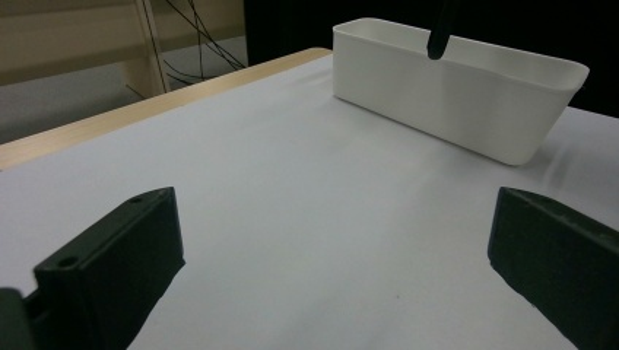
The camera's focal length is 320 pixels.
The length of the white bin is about 25.8 cm.
